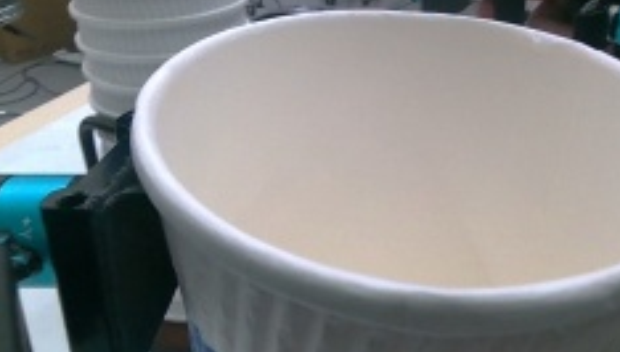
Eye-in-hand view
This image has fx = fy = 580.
Query: How far does the spot at pixel (x=83, y=258) lie from the point of view of this shot (inches)? Leave out the unit.
Result: 2.9
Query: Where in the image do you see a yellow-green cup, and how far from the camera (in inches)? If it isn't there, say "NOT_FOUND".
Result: NOT_FOUND
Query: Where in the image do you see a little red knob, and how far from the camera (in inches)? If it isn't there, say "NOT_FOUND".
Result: NOT_FOUND
